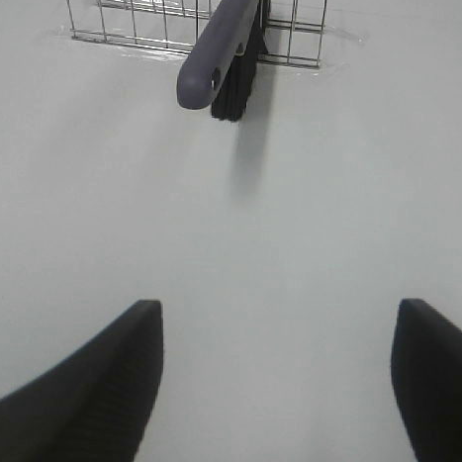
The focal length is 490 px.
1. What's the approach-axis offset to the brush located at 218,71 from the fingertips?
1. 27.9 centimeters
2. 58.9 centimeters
1. 27.9 centimeters
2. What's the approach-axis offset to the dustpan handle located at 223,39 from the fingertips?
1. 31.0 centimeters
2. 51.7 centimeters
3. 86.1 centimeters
1. 31.0 centimeters
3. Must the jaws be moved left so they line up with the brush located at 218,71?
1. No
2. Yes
2. Yes
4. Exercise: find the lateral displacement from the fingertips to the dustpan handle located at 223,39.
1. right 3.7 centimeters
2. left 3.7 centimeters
2. left 3.7 centimeters
